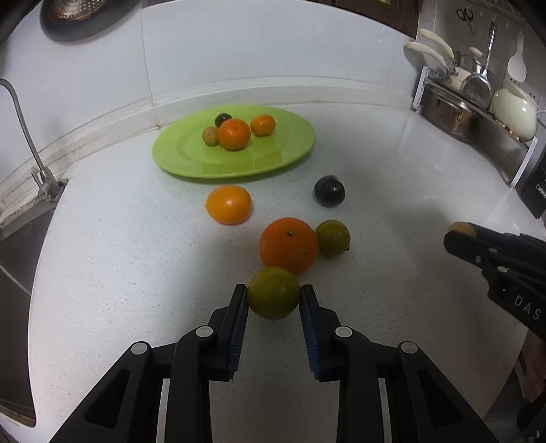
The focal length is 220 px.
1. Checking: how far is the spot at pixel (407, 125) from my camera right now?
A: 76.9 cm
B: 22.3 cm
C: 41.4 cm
C
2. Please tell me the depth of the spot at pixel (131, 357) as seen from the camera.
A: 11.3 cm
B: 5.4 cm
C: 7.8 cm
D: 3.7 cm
B
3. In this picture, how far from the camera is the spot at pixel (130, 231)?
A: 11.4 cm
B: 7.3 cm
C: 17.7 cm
C
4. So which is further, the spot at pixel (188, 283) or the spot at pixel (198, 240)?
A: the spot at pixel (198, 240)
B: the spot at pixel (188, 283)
A
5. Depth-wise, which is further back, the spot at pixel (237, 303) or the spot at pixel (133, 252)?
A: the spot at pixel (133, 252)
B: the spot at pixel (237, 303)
A
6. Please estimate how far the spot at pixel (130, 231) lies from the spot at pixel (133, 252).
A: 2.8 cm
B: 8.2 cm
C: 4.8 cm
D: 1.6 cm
A
